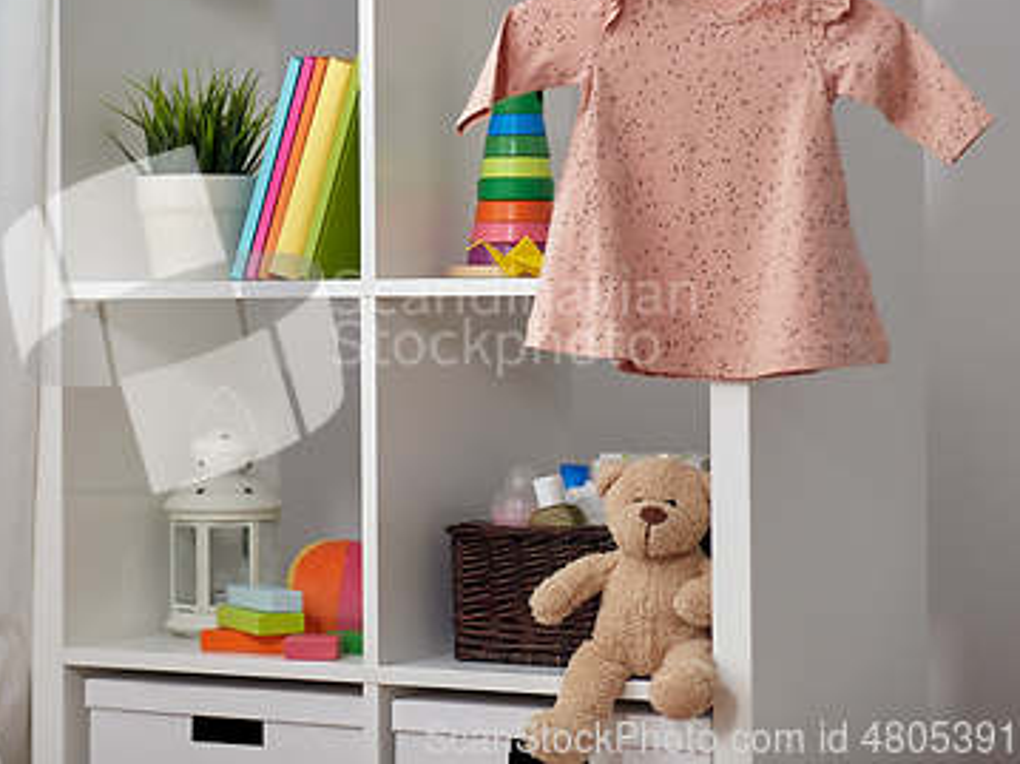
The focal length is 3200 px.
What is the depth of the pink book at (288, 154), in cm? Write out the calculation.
Opposite edges: (317, 57), (254, 279)
Physical size ≈ 22.1 cm
Size in the image = √((317 - 254)² + (279 - 57)²) = 231 px
Depth = focal length × physical size / size in the image = 3200 × 22.1 / 231 = 306.1 cm
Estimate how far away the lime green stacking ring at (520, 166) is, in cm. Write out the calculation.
Opposite edges: (481, 167), (551, 167)
Physical size ≈ 6.6 cm
Size in the image = 551 - 481 = 70 px
Depth = focal length × physical size / size in the image = 3200 × 6.6 / 70 = 301.7 cm
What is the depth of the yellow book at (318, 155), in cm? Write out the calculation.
Opposite edges: (344, 60), (288, 279)
Physical size ≈ 21.6 cm
Size in the image = √((344 - 288)² + (279 - 60)²) = 226 px
Depth = focal length × physical size / size in the image = 3200 × 21.6 / 226 = 305.8 cm
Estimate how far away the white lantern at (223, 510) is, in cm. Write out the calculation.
Opposite edges: (211, 395), (214, 626)
Physical size ≈ 23.0 cm
Size in the image = √((214 - 211)² + (626 - 395)²) = 231 px
Depth = focal length × physical size / size in the image = 3200 × 23.0 / 231 = 318.6 cm
